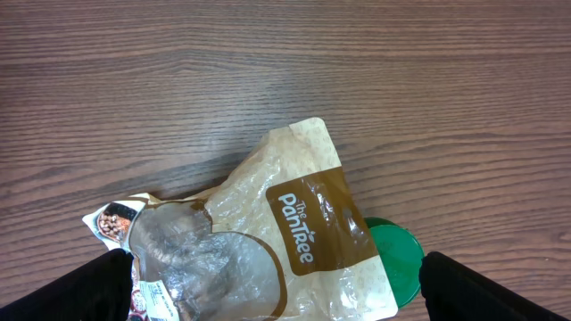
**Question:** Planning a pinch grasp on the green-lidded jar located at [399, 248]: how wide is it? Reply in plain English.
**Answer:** In reality, the green-lidded jar located at [399, 248] is 3.1 centimetres wide.

